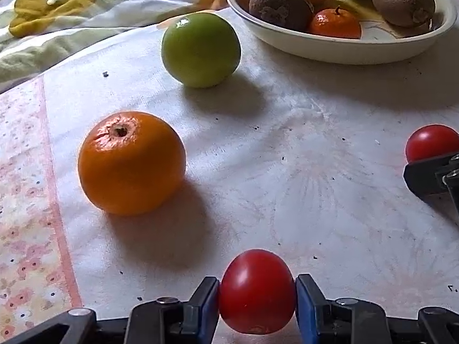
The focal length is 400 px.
Query: Treating the image as a 2D array with row 0 at the bottom, is the green apple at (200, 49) in a lower-numbered row than the small red tomato at (257, 296)?
Result: no
Query: Which should you avoid if you want the larger object, the small red tomato at (257, 296) or the green apple?
Result: the small red tomato
Query: Someone says the small red tomato at (257, 296) is farther from the camera than the green apple. Are they right?
Result: no
Query: If someone denied that the small red tomato at (257, 296) is farther from the camera than the green apple, would they be right or wrong?
Result: right
